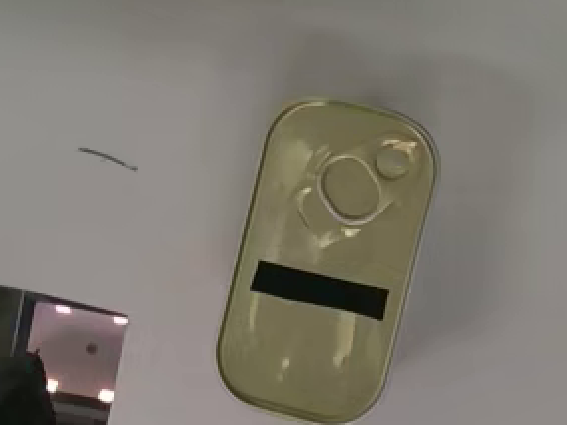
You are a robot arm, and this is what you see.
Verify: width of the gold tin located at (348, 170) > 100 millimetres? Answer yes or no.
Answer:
no
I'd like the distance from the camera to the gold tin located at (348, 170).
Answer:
246 millimetres
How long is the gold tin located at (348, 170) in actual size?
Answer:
100 millimetres
